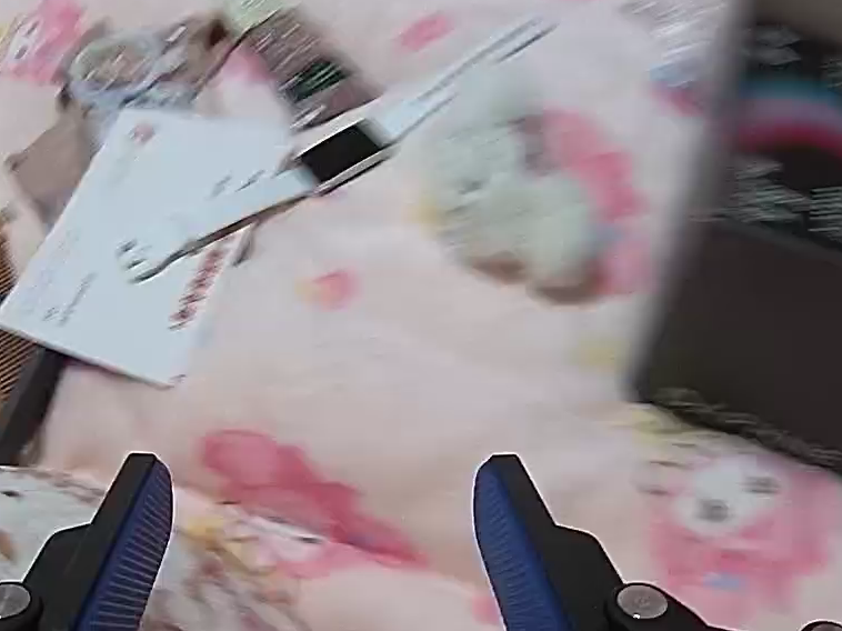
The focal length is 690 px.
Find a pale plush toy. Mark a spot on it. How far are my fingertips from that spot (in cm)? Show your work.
Where the fingertips would meet: pixel (328, 480), depth ≈ 12.9 cm
Pale plush toy: pixel (511, 214), depth ≈ 24.5 cm
Ahead = object depth - fingertip depth = 24.5 - 12.9 = 11.6 cm
Right of the fingertips ≈ 6.8 cm
Down from the fingertips ≈ -6.5 cm
Total distance = sqrt(ahead^2 + right^2 + down^2) = sqrt(11.6^2 + 6.8^2 + (-6.5)^2) = 14.9 cm
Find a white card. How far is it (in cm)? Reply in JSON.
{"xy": [160, 164], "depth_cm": 31.6}
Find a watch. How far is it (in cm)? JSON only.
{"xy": [358, 139], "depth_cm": 31.5}
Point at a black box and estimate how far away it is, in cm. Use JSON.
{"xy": [789, 344], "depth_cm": 16.0}
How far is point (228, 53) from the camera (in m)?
0.358
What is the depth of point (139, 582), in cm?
9.6
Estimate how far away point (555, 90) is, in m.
0.300
